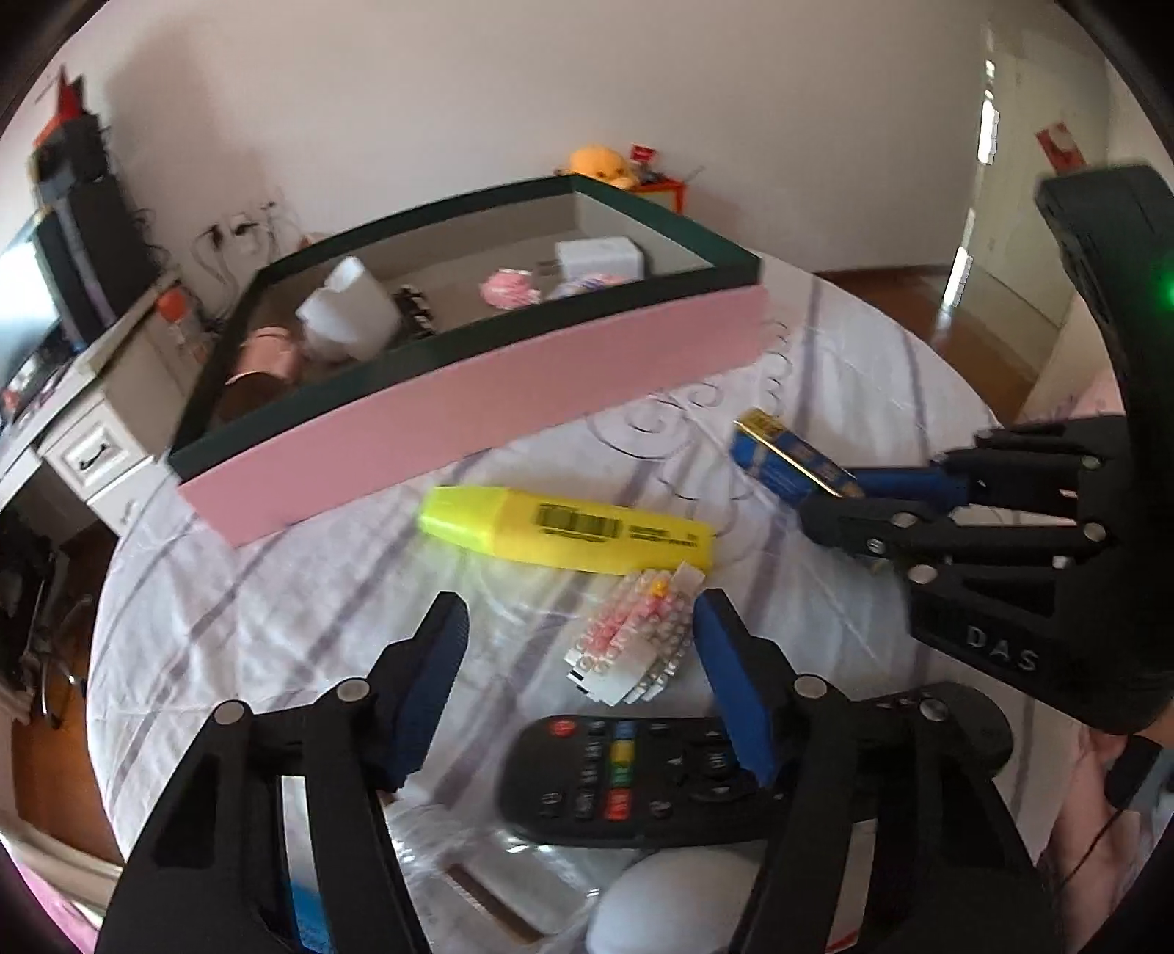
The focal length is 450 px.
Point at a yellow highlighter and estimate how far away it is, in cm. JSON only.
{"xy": [566, 529], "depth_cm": 14.9}
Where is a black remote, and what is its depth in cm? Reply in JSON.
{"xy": [661, 778], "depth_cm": 9.0}
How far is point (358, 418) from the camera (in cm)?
15.7
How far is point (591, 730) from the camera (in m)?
0.11
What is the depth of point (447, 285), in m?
0.30
